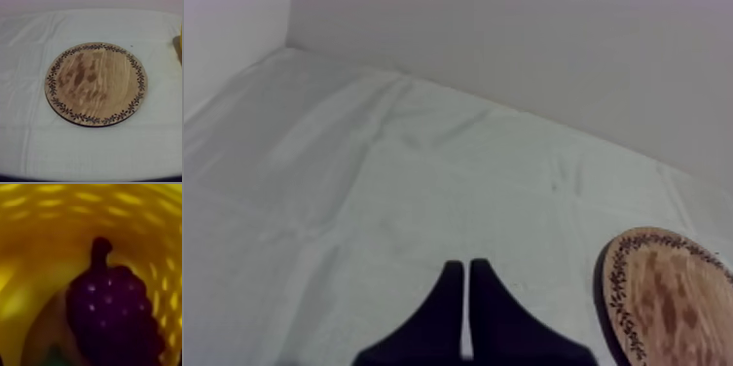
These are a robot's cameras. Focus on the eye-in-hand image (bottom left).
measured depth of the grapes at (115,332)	21 centimetres
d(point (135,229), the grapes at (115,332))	7 centimetres
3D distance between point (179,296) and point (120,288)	4 centimetres
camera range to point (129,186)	19 centimetres
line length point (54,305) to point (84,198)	8 centimetres
